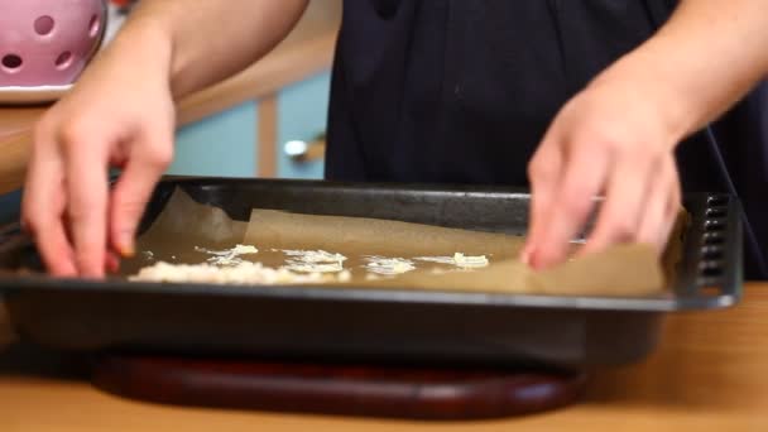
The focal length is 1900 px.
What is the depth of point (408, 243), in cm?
131.7
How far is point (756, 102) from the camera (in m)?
1.42
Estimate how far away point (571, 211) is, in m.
1.05
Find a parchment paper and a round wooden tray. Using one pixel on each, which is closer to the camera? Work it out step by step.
Parchment paper: pixel (397, 244), depth ≈ 131.3 cm
Round wooden tray: pixel (335, 387), depth ≈ 104.0 cm
Depths: 104.0 < 131.3
Closer to the camera: round wooden tray
